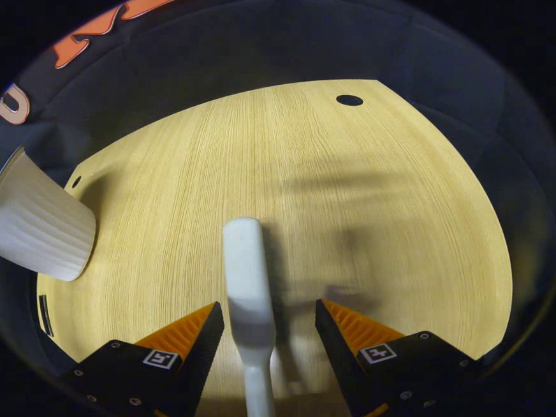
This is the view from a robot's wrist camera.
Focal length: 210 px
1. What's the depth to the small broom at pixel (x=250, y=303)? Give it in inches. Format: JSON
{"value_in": 5.1}
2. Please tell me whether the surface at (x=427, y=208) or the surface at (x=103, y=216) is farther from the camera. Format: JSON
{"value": "surface at (x=103, y=216)"}
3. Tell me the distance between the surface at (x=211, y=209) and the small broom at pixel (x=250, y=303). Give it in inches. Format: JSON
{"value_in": 5.4}
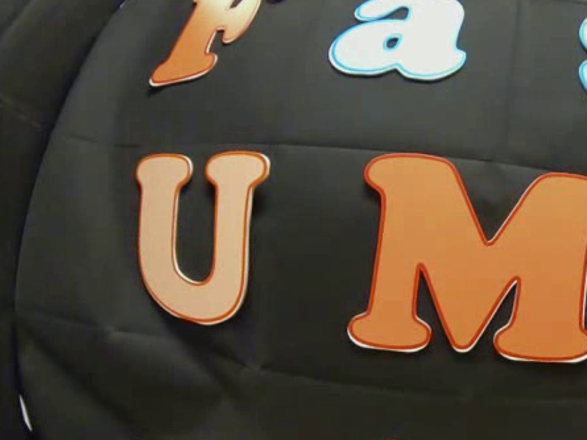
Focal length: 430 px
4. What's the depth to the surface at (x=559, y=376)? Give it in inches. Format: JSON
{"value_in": 15.1}
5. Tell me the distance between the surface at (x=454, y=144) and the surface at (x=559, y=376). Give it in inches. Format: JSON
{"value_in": 14.0}
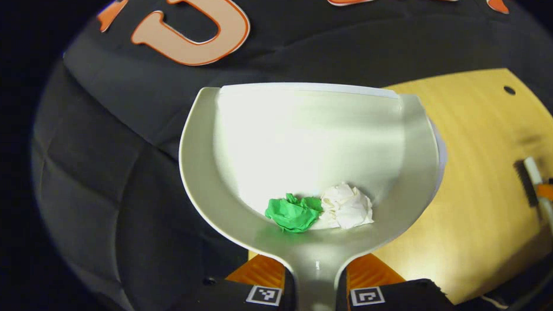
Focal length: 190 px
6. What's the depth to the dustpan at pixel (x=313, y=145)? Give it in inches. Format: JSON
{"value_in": 6.3}
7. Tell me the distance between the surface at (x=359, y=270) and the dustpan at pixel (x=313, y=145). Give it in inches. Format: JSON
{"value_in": 4.6}
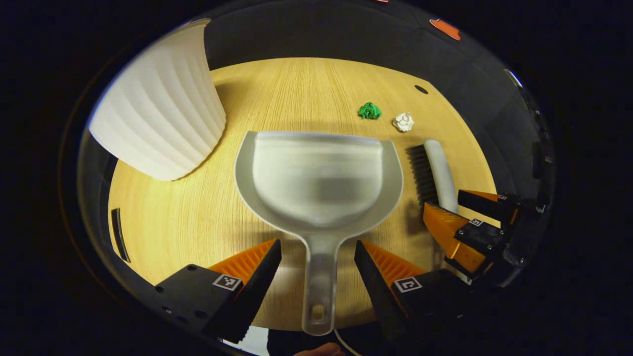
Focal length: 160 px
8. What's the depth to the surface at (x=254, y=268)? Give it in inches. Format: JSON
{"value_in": 3.5}
